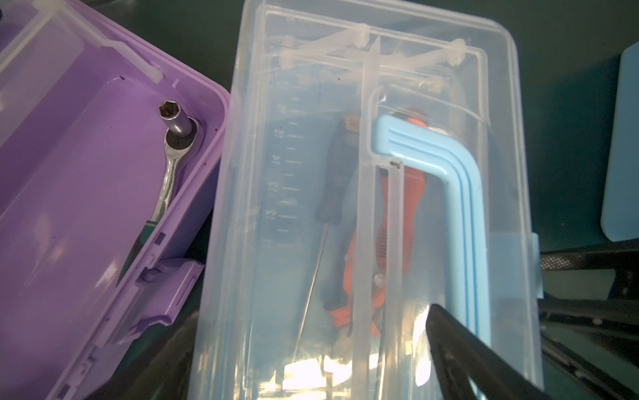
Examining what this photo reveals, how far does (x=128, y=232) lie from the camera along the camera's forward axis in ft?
0.62

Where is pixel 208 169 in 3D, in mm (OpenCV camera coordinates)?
(-68, -15, 139)

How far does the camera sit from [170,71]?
0.15m

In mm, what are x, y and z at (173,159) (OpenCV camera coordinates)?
(-125, -29, 194)

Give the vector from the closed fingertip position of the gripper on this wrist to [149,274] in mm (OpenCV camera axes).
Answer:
(-99, -6, 37)

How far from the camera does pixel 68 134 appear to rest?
7.62 inches

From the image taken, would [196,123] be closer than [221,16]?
Yes

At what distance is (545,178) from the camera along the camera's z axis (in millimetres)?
247

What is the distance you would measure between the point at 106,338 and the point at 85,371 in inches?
0.75

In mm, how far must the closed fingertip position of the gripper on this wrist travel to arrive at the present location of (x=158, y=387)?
56

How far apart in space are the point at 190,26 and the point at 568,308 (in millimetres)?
362

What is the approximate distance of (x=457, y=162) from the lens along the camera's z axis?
0.315ft

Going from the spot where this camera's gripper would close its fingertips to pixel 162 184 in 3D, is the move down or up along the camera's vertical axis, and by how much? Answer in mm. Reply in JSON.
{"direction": "up", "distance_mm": 59}

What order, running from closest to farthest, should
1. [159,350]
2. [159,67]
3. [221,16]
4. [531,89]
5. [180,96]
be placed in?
1. [159,350]
2. [159,67]
3. [180,96]
4. [221,16]
5. [531,89]

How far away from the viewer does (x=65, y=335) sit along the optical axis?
17.3cm

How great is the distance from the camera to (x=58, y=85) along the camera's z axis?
0.19 metres

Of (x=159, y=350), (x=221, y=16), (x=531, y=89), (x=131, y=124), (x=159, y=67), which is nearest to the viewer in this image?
(x=159, y=350)

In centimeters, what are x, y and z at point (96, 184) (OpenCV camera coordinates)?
(-19.0, -0.8, 19.1)

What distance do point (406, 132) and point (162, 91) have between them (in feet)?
0.68

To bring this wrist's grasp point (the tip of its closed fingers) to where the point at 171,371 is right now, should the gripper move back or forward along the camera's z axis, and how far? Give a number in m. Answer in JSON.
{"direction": "back", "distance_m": 0.022}

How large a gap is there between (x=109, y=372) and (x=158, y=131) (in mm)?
177

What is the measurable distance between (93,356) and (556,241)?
1.292 feet

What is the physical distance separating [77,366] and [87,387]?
2.2cm

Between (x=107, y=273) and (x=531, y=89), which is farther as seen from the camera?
(x=531, y=89)

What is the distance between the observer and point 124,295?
0.400 feet

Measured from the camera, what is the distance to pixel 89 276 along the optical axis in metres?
0.18
